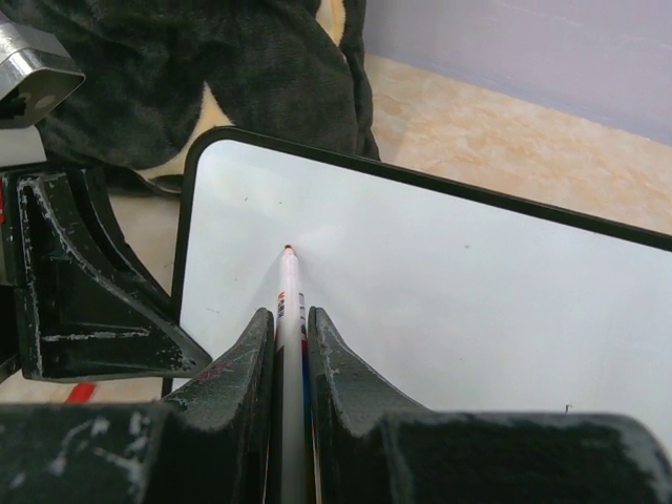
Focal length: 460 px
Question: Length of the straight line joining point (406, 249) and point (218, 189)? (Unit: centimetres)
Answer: Roughly 8.6 centimetres in a straight line.

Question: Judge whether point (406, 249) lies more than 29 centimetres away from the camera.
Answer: No.

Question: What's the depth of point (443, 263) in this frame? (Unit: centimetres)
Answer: Close to 19.0 centimetres.

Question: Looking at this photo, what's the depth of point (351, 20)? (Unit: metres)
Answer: The depth is 0.371 metres.

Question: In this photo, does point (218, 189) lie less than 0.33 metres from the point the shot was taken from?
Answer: Yes.

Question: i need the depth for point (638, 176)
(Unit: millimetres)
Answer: 479 millimetres, roughly.

